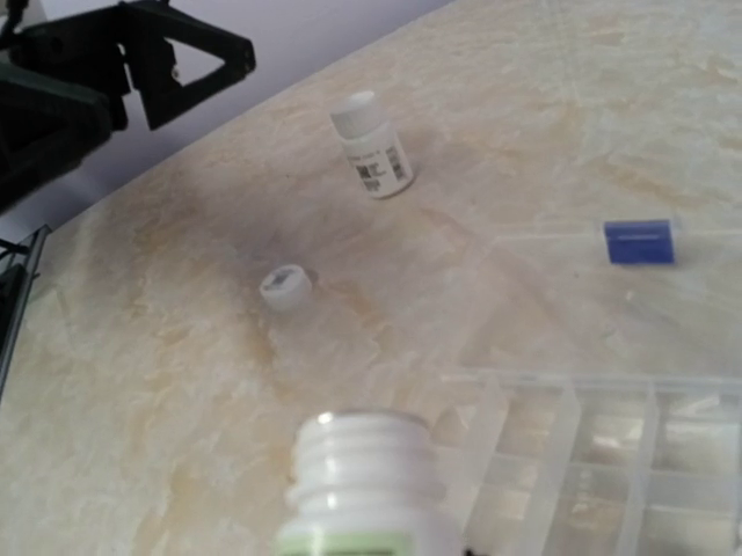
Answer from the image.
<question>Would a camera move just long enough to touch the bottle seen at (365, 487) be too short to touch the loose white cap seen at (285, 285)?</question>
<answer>Yes.</answer>
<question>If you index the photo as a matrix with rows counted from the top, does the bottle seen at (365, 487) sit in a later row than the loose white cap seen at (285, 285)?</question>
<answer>Yes.</answer>
